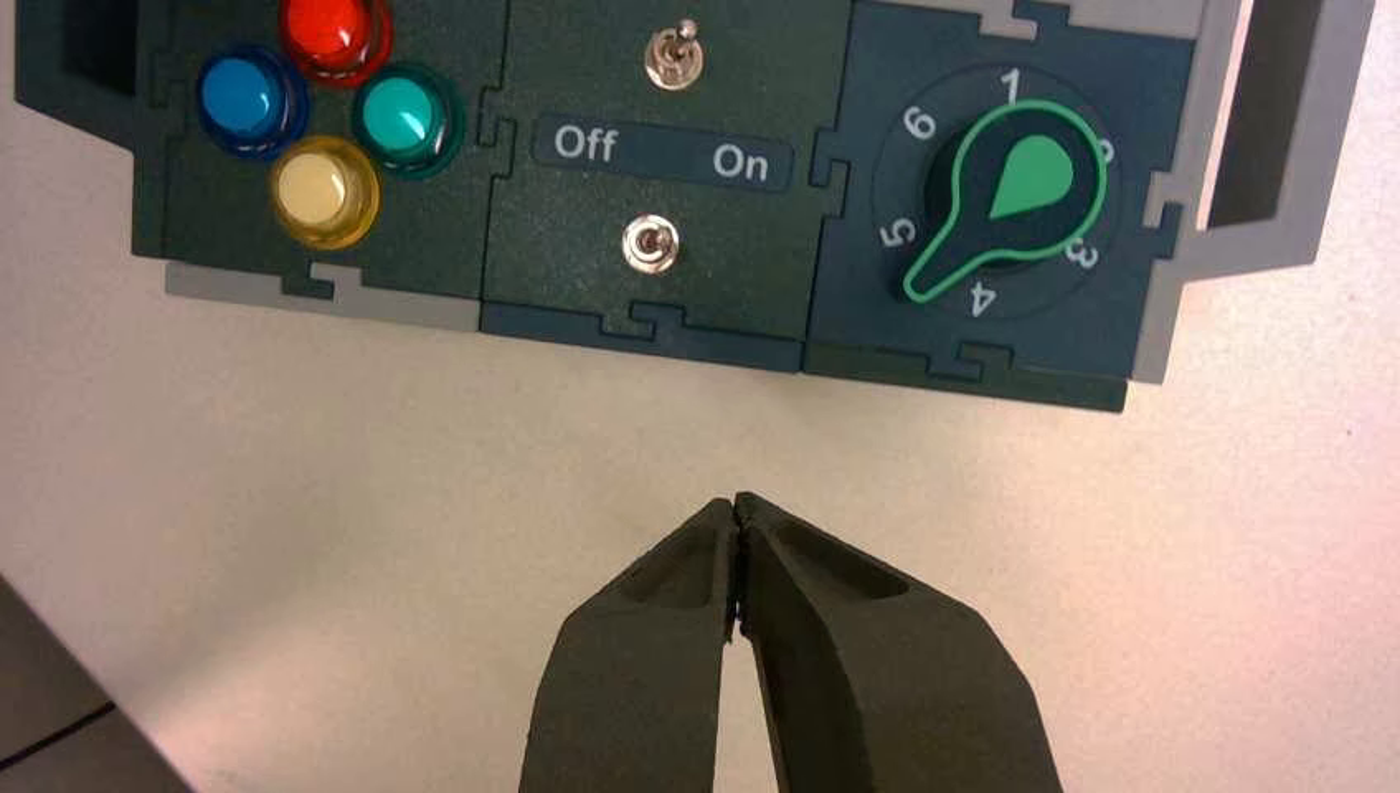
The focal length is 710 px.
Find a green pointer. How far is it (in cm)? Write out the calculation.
Location: (1012, 223)
Endpoints: (970, 131), (1019, 259)
Span in pixels = √((1019 − 970)² + (259 − 131)²) = 137 px
Physical span ≈ 3.7 cm
Distance = focal length × physical span / span in pixels = 710 × 3.7 / 137 = 19.2 cm
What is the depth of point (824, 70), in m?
0.204
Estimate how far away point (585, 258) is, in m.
0.212
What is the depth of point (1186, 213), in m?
0.206
